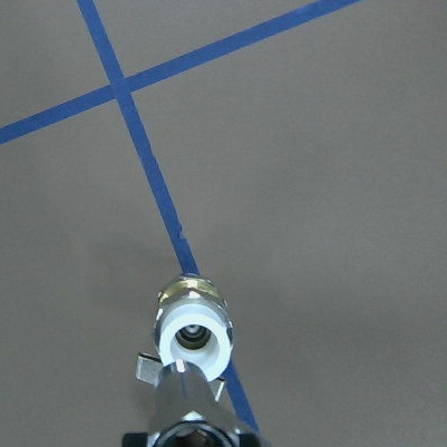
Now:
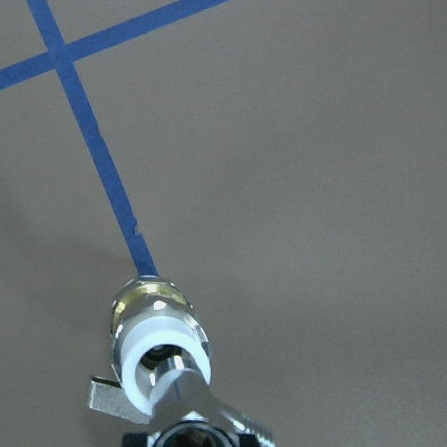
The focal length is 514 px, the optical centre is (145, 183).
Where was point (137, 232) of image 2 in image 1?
[182, 236]
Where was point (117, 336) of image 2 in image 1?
[158, 318]
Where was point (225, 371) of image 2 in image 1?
[254, 354]
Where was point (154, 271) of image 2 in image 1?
[195, 270]
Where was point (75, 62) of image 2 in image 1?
[132, 93]
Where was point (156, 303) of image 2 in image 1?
[190, 293]
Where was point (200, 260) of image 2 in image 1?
[235, 261]
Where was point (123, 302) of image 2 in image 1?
[167, 293]
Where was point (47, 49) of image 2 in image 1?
[110, 82]
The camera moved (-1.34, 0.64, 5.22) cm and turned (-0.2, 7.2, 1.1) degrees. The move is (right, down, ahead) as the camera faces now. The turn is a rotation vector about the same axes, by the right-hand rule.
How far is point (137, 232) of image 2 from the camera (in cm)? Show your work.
In image 1: (182, 236)
Lens distortion: small
Corrected for the turn = (182, 236) rotated by (0.2, -7.2, -1.1) degrees = (118, 234)
Shift in x = 118 − 137 = -19 px
Pixels from centre = 118 − 145 = -27 px
Depth = (focal length × move right − pixels from centre × move ahead) / shift = (514 × (-1.34) − (-27) × 5.22) / (-19) = (-688.76 − (-140.94)) / (-19) = -547.82 / (-19) = 28.8 cm
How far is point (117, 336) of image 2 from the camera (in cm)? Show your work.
In image 1: (158, 318)
Lens distortion: small
Corrected for the turn = (158, 318) rotated by (0.2, -7.2, -1.1) degrees = (96, 317)
Shift in x = 96 − 117 = -21 px
Pixels from centre = 96 − 145 = -49 px
Depth = (focal length × move right − pixels from centre × move ahead) / shift = (514 × (-1.34) − (-49) × 5.22) / (-21) = (-688.76 − (-255.78)) / (-21) = -432.98 / (-21) = 20.6 cm
